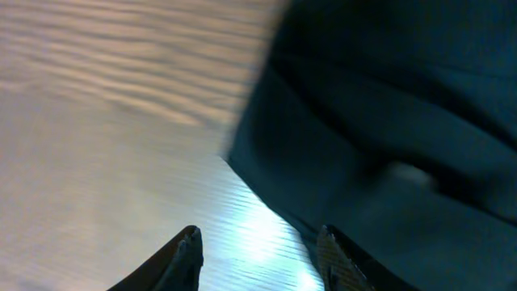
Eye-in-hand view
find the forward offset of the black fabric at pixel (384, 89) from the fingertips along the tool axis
3.8 in
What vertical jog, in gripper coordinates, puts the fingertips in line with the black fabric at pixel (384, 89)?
1.2 in up
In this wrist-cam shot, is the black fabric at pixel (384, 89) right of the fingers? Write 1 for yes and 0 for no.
1
